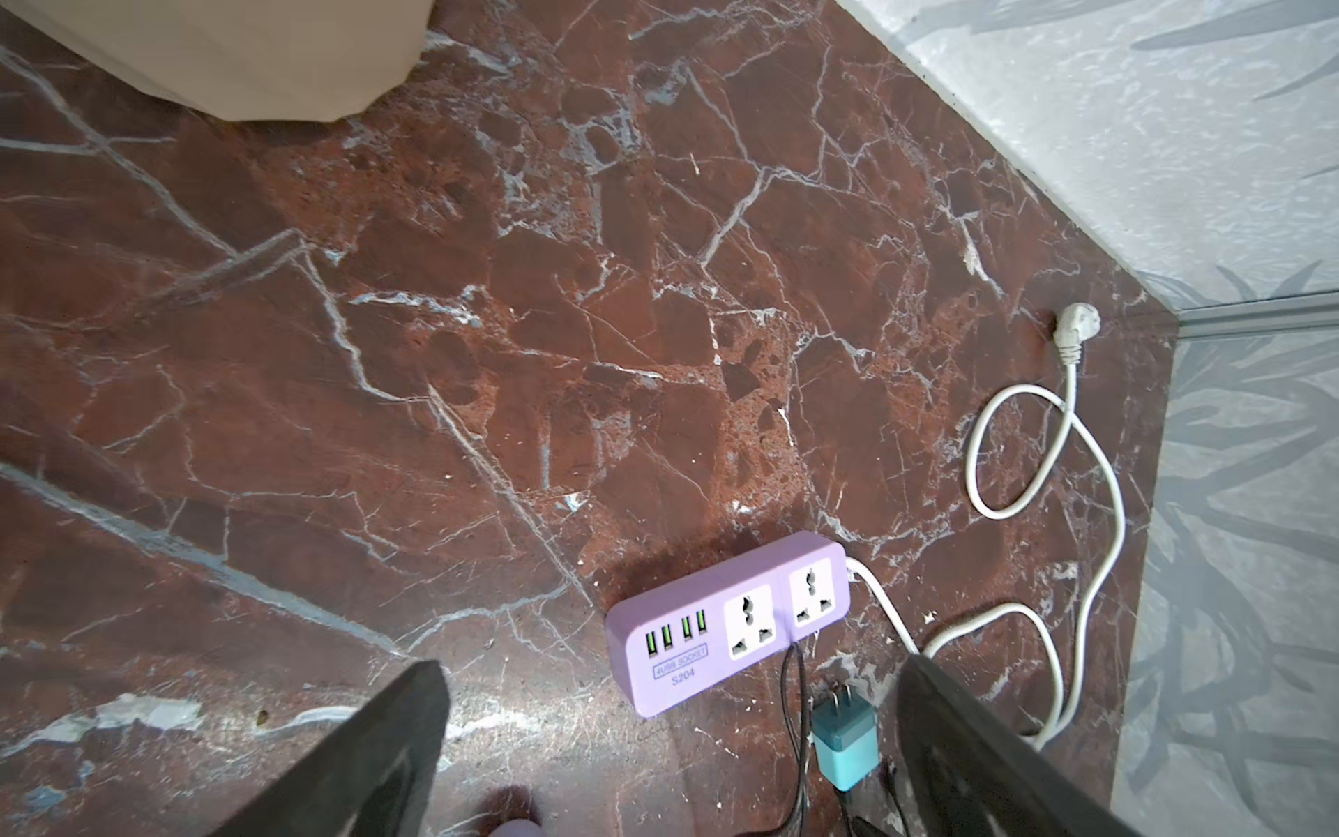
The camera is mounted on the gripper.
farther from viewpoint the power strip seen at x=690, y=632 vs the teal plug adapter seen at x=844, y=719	the teal plug adapter
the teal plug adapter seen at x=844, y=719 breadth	5 centimetres
